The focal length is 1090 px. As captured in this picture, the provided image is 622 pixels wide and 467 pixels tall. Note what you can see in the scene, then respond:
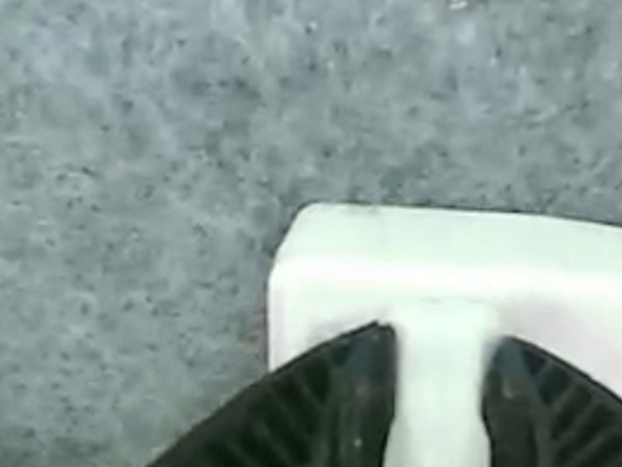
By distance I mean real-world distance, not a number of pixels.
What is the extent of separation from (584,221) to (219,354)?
5.3 cm

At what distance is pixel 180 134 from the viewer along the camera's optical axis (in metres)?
0.145

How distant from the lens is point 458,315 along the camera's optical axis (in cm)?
12.8

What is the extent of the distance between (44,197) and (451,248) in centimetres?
5.4

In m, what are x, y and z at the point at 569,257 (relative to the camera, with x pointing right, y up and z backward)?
(0.030, -0.003, -0.126)

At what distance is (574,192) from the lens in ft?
0.462

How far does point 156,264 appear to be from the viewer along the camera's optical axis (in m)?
0.152

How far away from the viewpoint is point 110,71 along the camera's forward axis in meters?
0.142

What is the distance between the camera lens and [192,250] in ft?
0.494

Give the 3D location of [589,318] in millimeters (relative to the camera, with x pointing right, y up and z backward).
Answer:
(32, -10, -125)

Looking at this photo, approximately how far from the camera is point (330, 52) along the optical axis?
138mm

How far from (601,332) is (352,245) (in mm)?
31

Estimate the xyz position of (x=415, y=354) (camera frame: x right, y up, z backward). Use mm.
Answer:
(12, -14, -127)

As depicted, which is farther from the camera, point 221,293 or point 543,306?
point 221,293

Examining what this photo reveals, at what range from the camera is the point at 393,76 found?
138mm

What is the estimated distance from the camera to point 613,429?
0.109 m

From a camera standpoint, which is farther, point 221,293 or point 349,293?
point 221,293

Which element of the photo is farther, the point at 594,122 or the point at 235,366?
the point at 235,366

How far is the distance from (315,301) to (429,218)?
0.061 ft

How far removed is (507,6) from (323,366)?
49mm

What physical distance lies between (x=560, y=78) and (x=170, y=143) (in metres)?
0.051
